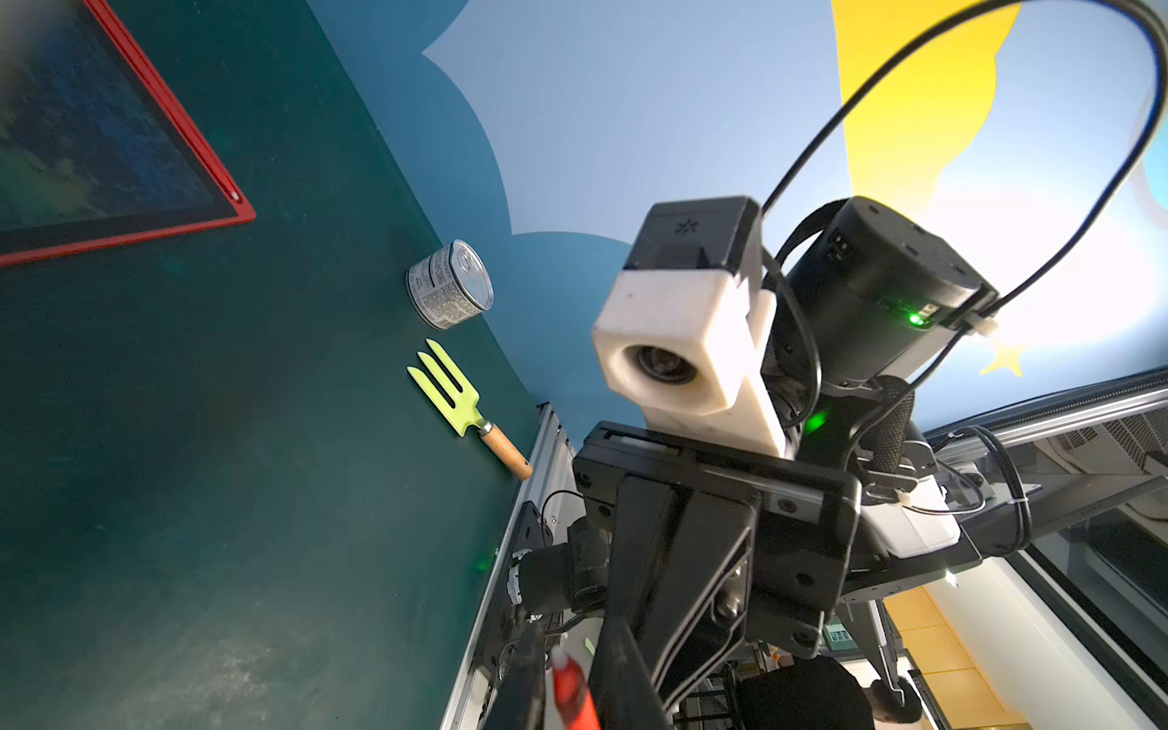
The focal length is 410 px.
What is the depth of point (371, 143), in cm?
44.8
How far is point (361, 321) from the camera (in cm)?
35.2
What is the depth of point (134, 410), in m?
0.199
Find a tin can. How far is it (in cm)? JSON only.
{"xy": [448, 282], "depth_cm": 41.0}
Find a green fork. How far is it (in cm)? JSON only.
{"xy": [464, 417], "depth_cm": 44.0}
